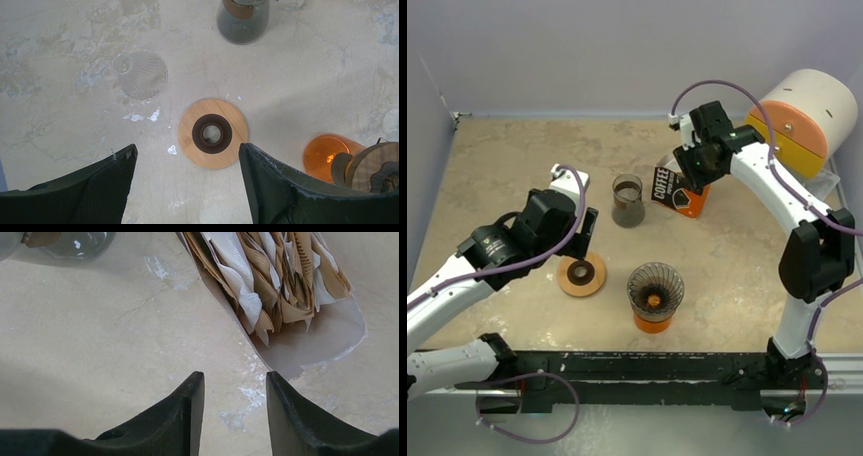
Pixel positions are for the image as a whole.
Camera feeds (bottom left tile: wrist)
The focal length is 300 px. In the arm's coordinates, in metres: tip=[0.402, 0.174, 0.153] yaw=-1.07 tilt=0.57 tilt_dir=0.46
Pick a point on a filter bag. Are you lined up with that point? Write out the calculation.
Filter bag: at (327, 335)
Spot straight below the gripper: (232, 312)
Gap right in the picture ≈ 0.051 m
Gap up in the picture ≈ 0.013 m (measured in the arm's xy plane; from this camera angle, the point appears below the landing spot)
Picture right, in the arm's axes = (cos(yaw), sin(yaw)) = (cos(-1.07), sin(-1.07)) = (0.480, -0.877)
Picture up, in the arm's axes = (-sin(yaw), cos(yaw)) = (0.877, 0.480)
Move = gap right * picture right + gap up * picture up = 0.051 * (0.480, -0.877) + 0.013 * (0.877, 0.480) = (0.036, -0.038) m
Goal = tip + move = (0.402, 0.174) + (0.036, -0.038) = (0.438, 0.136) m
Distance to move = sqrt(0.036^2 + (-0.038)^2) = 0.052 m
Lined up (within 0.02 m)? 0.052 >= 0.02, so no
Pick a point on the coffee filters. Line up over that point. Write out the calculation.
Coffee filters: at (264, 263)
Spot straight below the gripper: (232, 312)
Gap right in the picture ≈ 0.012 m
Gap up in the picture ≈ 0.054 m
Picture right, in the arm's axes = (cos(yaw), sin(yaw)) = (cos(-1.07), sin(-1.07)) = (0.480, -0.877)
Picture up, in the arm's axes = (-sin(yaw), cos(yaw)) = (0.877, 0.480)
Move = gap right * picture right + gap up * picture up = 0.012 * (0.480, -0.877) + 0.054 * (0.877, 0.480) = (0.053, 0.015) m
Goal = tip + move = (0.402, 0.174) + (0.053, 0.015) = (0.455, 0.189) m
Distance to move = sqrt(0.053^2 + 0.015^2) = 0.055 m
Lined up already (within 0.02 m)? 0.055 >= 0.02, so no
